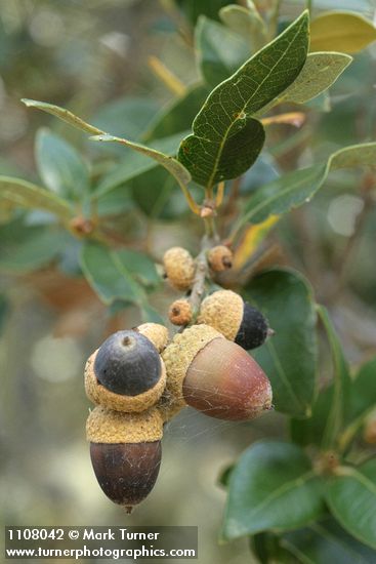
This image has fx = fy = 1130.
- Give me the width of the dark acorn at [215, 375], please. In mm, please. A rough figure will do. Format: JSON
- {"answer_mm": 16}
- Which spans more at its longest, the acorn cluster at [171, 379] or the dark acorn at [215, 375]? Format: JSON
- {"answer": "acorn cluster"}
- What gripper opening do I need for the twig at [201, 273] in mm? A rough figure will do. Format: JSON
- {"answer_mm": 3}
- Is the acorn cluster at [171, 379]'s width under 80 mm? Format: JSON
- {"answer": true}
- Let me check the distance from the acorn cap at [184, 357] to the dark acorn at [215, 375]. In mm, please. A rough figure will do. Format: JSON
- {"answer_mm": 8}
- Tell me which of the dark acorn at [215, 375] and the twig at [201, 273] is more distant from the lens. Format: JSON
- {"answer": "twig"}
